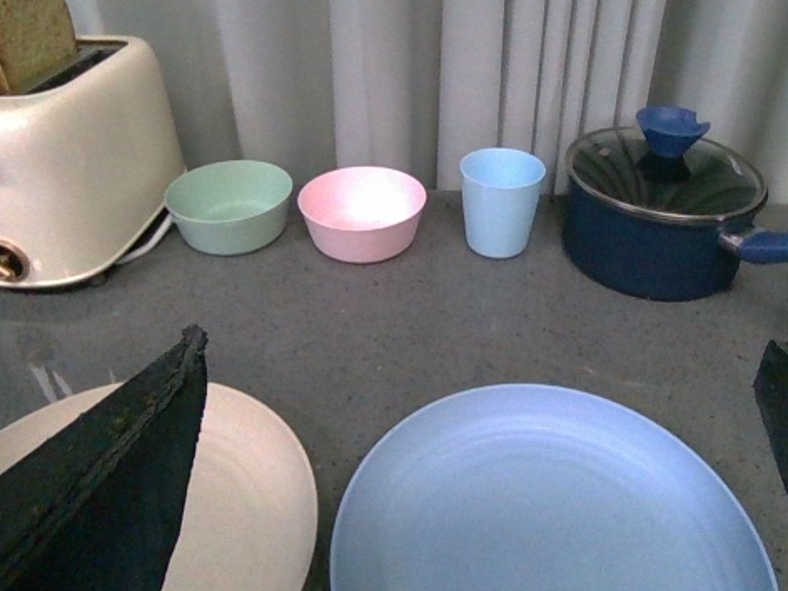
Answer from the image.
The arm's lateral step to align the jaws with the light blue plate seen at 510,493 is 43 millimeters right.
Relative to my fingers, the cream-beige plate seen at 246,543 is on my left.
The approach depth from the fingertips to the light blue plate seen at 510,493 is about 180 millimeters.
The along-axis distance from the fingertips to the cream-beige plate seen at 246,543 works out to 145 millimeters.
